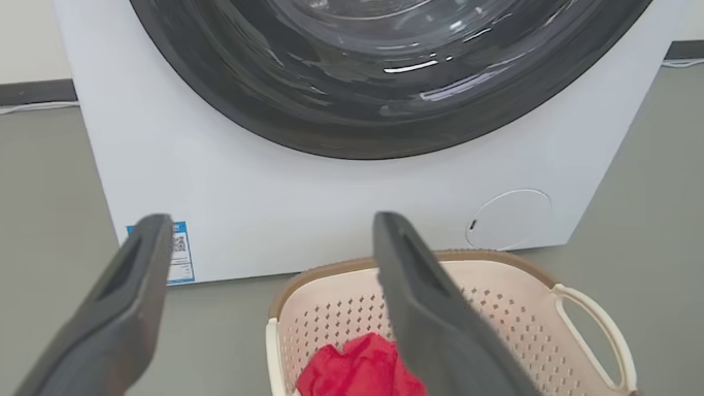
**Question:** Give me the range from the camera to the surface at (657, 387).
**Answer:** Estimated at 656 mm.

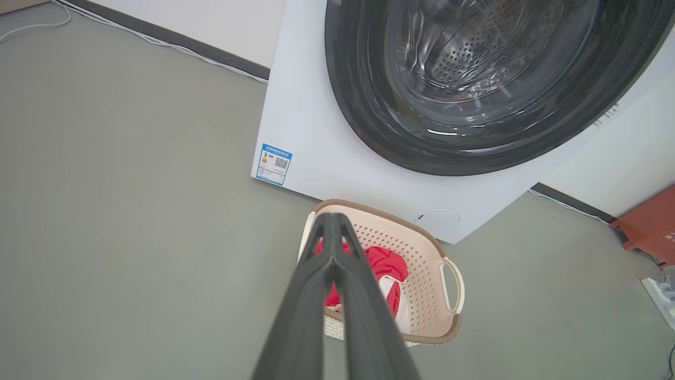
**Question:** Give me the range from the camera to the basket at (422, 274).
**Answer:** Estimated at 578 mm.

